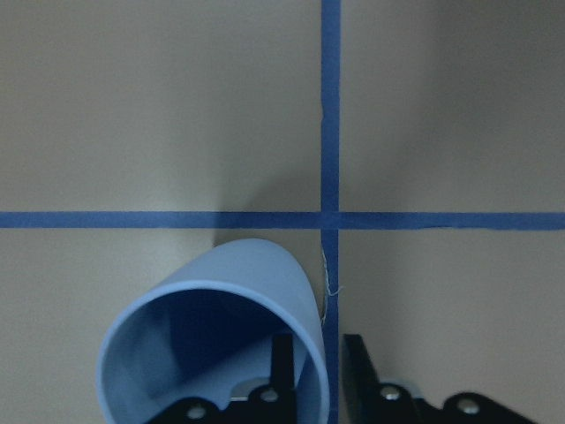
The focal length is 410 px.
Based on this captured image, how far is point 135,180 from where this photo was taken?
24.5cm

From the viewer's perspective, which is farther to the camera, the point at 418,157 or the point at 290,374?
the point at 418,157

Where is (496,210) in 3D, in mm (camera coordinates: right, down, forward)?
(117, 0, 234)

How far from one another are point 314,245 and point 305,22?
0.407ft

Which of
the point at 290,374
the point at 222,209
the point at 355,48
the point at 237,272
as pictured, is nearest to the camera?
the point at 290,374

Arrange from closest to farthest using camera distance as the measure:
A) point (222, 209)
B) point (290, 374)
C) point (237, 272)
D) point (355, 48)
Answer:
point (290, 374) < point (237, 272) < point (355, 48) < point (222, 209)

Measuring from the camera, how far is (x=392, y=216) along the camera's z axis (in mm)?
239

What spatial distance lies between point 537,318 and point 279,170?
175 mm

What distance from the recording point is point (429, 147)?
22.8 cm

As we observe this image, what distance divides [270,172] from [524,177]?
0.14 meters

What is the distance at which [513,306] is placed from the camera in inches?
9.52

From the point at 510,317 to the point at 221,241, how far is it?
0.18 metres

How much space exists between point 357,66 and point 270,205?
91 mm

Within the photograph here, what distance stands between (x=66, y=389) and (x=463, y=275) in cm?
26.9

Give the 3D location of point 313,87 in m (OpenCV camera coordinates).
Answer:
(0.013, -0.068, 0.228)

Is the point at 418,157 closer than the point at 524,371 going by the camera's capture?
Yes

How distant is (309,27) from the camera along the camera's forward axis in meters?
0.22

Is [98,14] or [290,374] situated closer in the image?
[290,374]

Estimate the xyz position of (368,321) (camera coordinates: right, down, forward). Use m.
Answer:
(0.048, 0.067, 0.250)

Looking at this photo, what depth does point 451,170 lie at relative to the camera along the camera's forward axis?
23.0 cm

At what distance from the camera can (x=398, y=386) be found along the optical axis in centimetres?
12.4

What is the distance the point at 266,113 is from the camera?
23.2 cm

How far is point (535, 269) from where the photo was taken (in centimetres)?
23.6
